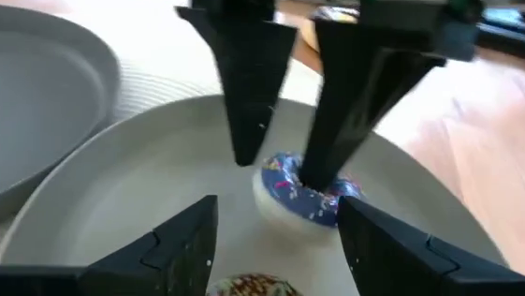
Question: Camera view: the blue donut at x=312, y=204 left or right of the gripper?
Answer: Right.

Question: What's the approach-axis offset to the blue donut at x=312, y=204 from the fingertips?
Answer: 5 millimeters.

